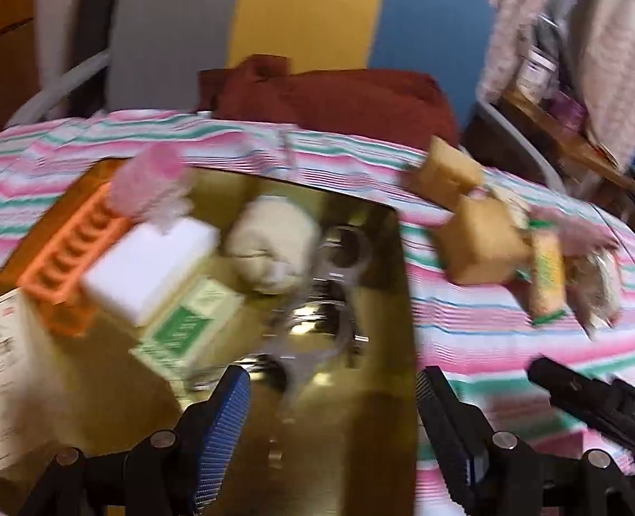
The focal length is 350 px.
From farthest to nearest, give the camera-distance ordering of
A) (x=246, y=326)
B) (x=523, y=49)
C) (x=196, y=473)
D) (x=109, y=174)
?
(x=523, y=49), (x=109, y=174), (x=246, y=326), (x=196, y=473)

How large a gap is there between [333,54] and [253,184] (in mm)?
741

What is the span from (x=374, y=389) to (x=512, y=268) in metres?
0.20

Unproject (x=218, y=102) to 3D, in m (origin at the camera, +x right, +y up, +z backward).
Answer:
(-0.188, 0.296, -0.590)

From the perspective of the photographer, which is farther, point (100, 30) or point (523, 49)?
point (523, 49)

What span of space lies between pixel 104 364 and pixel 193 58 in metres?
0.88

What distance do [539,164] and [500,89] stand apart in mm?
571

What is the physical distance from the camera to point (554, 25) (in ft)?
2.88

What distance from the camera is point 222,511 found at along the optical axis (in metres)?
0.15

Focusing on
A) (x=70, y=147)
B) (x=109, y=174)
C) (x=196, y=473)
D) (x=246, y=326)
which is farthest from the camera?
(x=70, y=147)

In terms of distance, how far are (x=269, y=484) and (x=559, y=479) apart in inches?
6.21

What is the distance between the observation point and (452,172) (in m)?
0.36

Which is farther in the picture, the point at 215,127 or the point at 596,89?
the point at 596,89

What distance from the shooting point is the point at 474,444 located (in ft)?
0.23

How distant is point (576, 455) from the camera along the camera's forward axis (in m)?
0.19

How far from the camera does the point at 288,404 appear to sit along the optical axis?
183 mm

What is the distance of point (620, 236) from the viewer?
526 mm

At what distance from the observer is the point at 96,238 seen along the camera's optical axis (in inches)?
9.21

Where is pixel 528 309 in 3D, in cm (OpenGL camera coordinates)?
(21.8, -5.0, -30.7)

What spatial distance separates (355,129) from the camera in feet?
2.14

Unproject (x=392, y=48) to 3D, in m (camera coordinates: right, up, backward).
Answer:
(0.200, 0.587, -0.821)

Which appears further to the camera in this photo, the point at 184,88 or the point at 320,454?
the point at 184,88

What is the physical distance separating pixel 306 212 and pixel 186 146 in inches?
8.24
